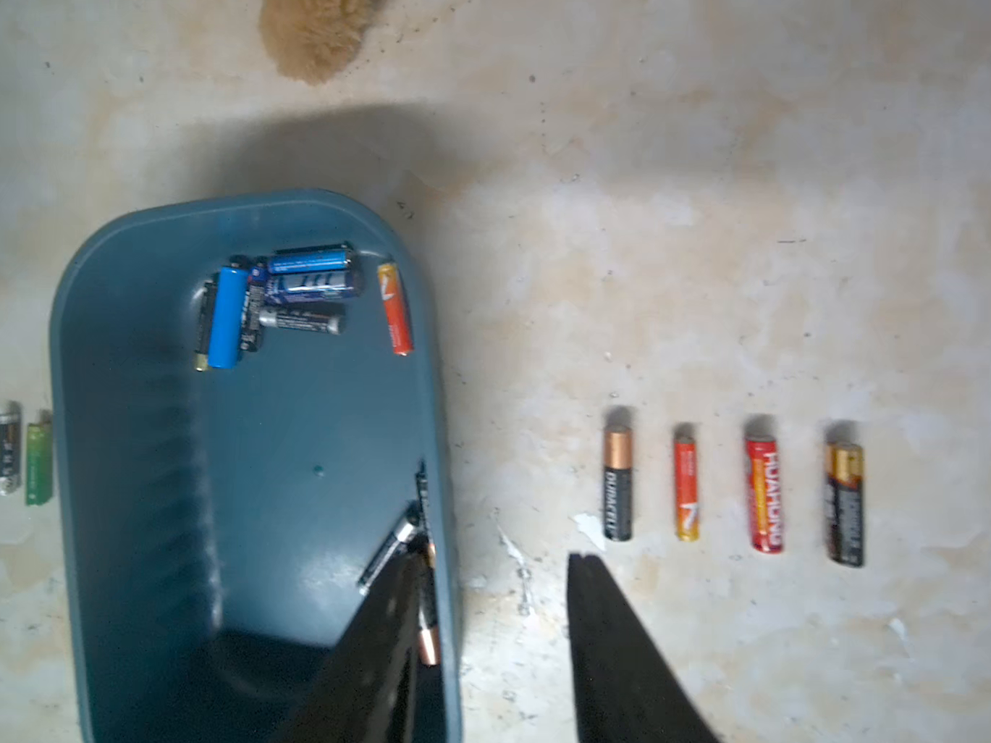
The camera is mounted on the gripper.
Query: Is the dark battery at (845, 531) inside 100 millimeters of the manipulator's finger tips? Return a boolean.
Result: false
